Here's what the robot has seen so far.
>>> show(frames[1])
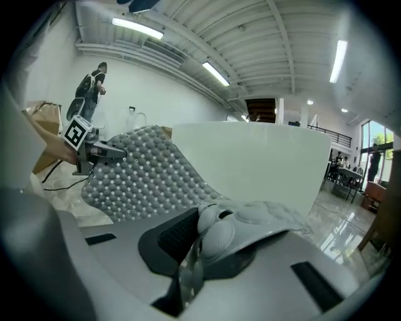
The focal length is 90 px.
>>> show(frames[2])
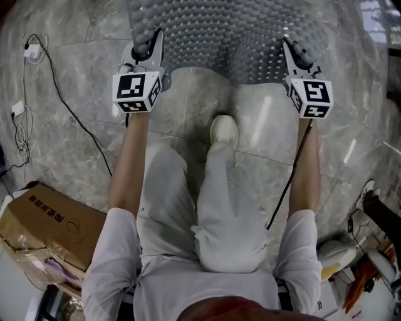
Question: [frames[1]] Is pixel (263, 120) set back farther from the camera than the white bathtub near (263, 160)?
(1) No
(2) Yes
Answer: (2) Yes

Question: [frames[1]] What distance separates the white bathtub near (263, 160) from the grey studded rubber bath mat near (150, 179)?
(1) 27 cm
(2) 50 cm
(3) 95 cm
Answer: (2) 50 cm

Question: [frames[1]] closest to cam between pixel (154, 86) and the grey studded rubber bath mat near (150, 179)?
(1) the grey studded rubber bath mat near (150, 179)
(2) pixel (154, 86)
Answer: (1) the grey studded rubber bath mat near (150, 179)

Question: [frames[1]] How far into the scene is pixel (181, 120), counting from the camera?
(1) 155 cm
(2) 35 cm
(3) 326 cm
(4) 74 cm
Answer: (3) 326 cm

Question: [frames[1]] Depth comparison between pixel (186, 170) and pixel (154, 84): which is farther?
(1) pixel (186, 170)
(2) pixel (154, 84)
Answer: (2) pixel (154, 84)

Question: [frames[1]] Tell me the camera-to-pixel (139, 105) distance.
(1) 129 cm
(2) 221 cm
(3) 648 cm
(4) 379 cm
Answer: (2) 221 cm

